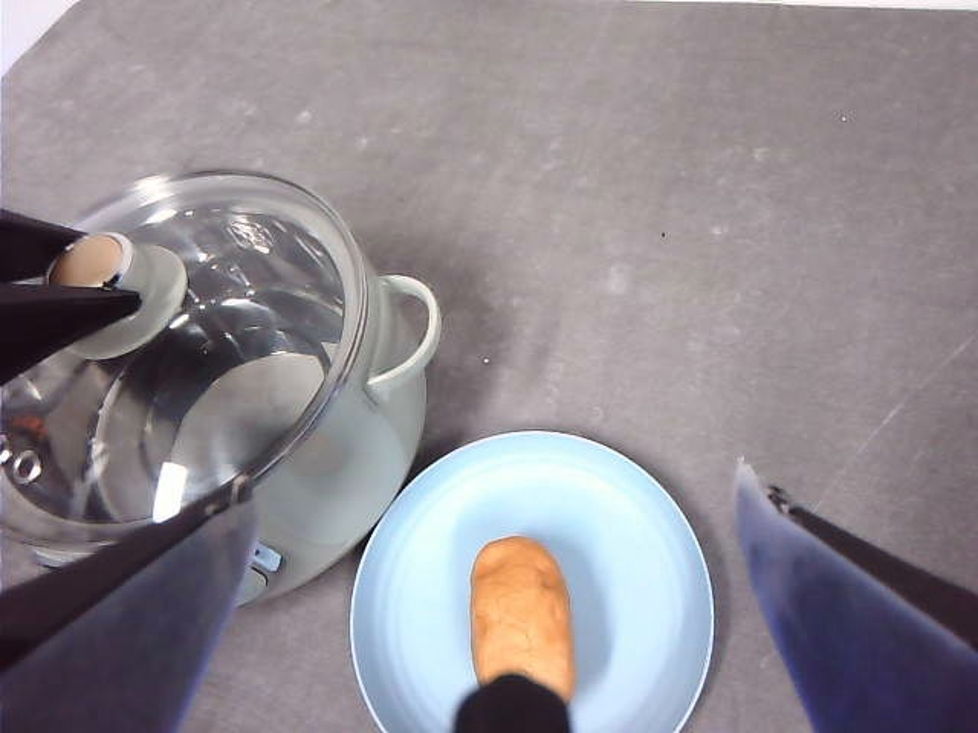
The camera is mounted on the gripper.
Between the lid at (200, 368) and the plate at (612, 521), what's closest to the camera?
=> plate
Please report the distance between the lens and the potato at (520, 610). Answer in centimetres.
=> 34.4
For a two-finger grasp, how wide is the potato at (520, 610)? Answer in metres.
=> 0.050
